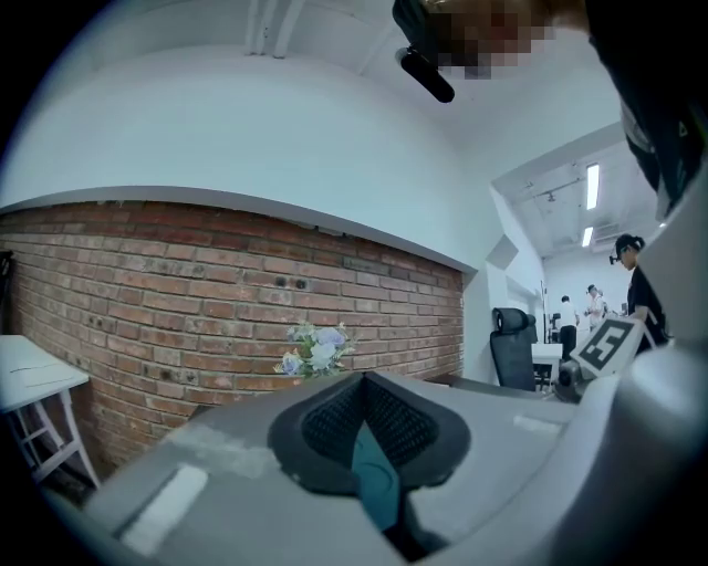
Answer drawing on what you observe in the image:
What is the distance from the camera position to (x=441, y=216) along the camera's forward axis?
0.789m

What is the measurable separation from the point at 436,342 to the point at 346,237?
0.718 meters

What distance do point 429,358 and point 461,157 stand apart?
1.548 metres

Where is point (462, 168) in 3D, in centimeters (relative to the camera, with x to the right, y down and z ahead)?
(83.9, -92.7, 103.5)

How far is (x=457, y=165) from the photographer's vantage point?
3.338 ft

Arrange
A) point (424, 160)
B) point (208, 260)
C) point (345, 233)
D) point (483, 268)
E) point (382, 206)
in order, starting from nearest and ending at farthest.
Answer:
point (208, 260) < point (382, 206) < point (345, 233) < point (424, 160) < point (483, 268)

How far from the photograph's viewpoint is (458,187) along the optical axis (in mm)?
946

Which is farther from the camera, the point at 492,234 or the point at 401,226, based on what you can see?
the point at 492,234

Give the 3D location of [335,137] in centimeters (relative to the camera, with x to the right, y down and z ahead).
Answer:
(-8.9, -61.3, 55.6)

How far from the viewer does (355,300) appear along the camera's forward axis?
0.655 metres

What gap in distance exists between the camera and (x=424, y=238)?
70.1 cm

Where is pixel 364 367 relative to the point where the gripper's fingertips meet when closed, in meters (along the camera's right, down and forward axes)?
(0.021, 0.279, 0.517)

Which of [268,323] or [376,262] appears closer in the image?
[268,323]

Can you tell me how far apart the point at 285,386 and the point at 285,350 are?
0.124 m

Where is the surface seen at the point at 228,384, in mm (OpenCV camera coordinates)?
(-408, 315, 403)

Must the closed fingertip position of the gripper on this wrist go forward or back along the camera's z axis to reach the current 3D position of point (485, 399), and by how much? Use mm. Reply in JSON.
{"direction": "back", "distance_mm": 53}

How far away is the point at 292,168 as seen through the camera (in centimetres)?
46.3

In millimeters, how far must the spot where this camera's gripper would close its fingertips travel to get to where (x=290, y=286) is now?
501

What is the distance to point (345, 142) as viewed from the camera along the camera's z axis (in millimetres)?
575

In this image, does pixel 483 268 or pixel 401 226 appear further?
pixel 483 268

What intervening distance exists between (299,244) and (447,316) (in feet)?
2.887

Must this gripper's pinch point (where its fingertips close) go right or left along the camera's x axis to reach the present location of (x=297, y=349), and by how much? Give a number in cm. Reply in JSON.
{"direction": "left", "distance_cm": 21.2}

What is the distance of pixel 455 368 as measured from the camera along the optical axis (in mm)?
892

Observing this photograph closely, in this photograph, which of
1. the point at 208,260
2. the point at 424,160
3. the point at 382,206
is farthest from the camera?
the point at 424,160

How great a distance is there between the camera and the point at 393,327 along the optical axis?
71.9cm

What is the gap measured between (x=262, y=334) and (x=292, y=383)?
19.4 centimetres

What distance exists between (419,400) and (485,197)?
4.359ft
